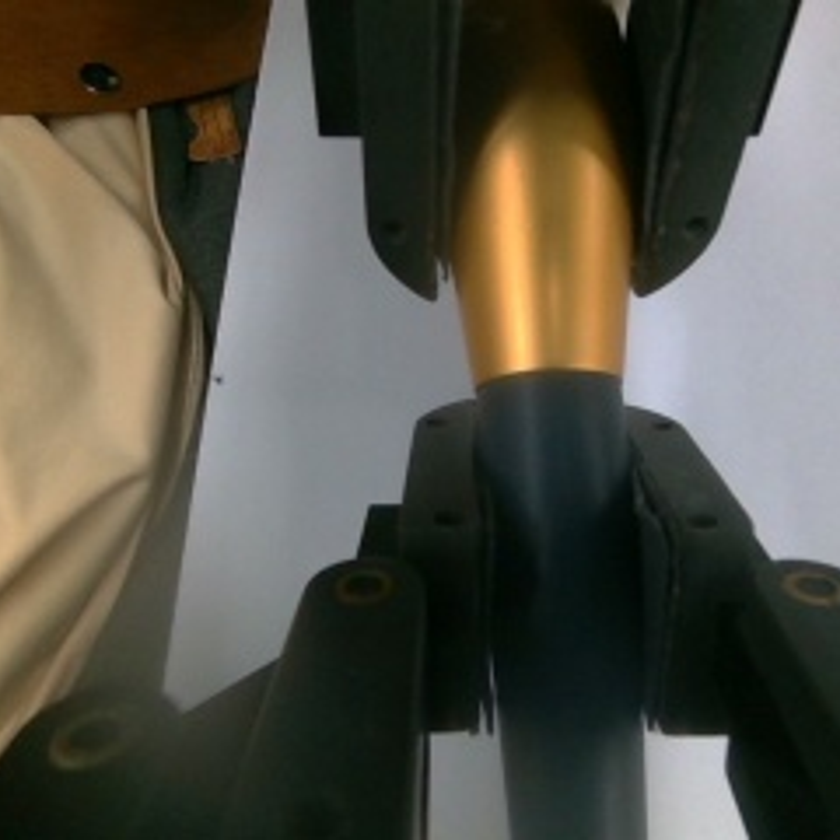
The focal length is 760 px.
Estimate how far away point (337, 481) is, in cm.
17.2
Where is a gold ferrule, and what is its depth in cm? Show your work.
Location: (540, 232)
Edge pixels: (456, 192), (628, 192)
Size in pixels = 628 - 456 = 172 px
Actual size ~ 1.8 cm
Depth = focal length * actual size / size in pixels = 760 * 1.8 / 172 = 8.0 cm
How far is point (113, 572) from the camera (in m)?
0.249
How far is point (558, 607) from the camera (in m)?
0.076
